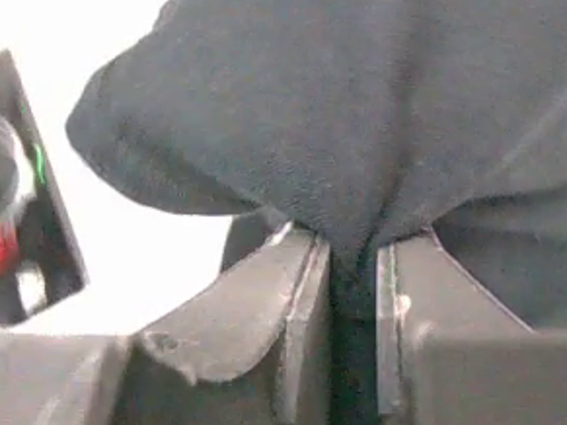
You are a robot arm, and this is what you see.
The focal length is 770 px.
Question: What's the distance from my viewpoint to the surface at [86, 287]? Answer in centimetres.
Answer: 52.4 cm

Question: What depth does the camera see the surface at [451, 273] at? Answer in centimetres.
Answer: 9.8 cm

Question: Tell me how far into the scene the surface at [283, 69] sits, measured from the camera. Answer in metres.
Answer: 0.139 m

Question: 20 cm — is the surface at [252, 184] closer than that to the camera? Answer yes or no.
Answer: Yes

